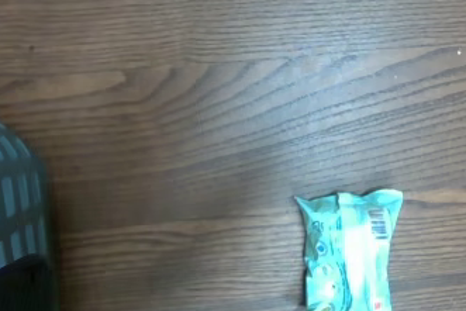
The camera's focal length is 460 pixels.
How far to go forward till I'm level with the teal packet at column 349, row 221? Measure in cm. 21cm
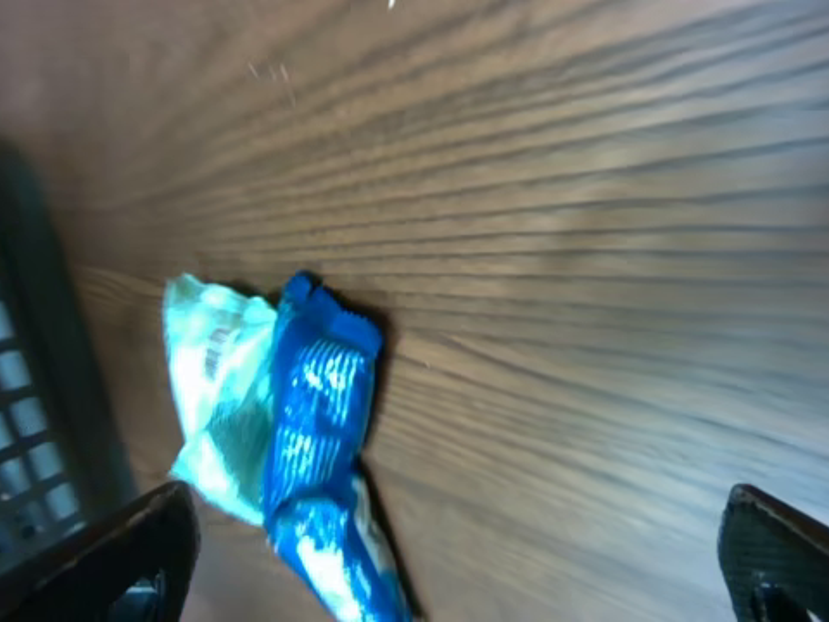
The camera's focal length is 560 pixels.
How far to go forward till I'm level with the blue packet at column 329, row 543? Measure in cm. 11cm
